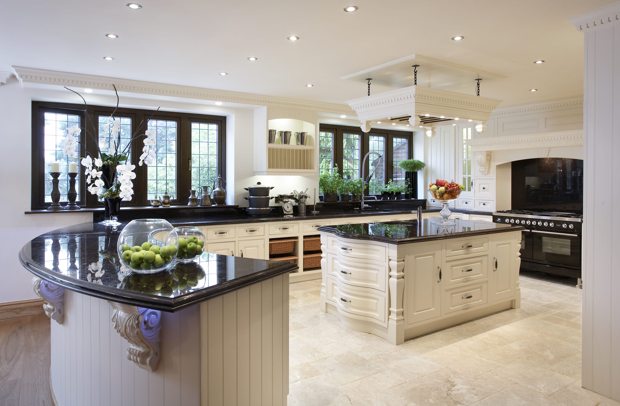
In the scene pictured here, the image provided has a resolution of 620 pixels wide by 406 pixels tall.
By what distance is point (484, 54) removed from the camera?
356 cm

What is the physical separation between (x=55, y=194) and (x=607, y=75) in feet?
16.8

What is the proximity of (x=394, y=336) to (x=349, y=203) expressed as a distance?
3508 mm

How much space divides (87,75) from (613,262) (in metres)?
4.98

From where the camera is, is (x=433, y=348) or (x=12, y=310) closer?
(x=433, y=348)

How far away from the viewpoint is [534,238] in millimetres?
5559

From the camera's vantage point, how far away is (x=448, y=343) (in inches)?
131

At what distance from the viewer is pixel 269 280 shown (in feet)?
6.15

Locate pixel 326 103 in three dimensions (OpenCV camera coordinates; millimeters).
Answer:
(250, -1478, 5906)

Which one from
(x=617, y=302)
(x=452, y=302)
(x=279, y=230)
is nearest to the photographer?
(x=617, y=302)

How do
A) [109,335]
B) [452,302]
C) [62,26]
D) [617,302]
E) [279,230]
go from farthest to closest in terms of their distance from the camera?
[279,230], [452,302], [62,26], [617,302], [109,335]

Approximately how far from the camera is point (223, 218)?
5.15 metres

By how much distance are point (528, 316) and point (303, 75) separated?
3402 mm

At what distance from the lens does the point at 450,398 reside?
2.46 metres

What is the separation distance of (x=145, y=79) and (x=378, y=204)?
13.8 feet

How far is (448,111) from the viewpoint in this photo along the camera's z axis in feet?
12.7

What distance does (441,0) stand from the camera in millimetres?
2506

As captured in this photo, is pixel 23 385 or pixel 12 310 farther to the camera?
pixel 12 310

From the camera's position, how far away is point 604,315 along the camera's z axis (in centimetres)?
250

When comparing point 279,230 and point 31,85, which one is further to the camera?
point 279,230

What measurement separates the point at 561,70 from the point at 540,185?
2473 mm

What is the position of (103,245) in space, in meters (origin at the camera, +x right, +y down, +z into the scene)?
(-1.31, 0.27, 2.52)

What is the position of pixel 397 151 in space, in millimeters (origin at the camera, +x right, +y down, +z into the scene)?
(1665, -976, 7539)
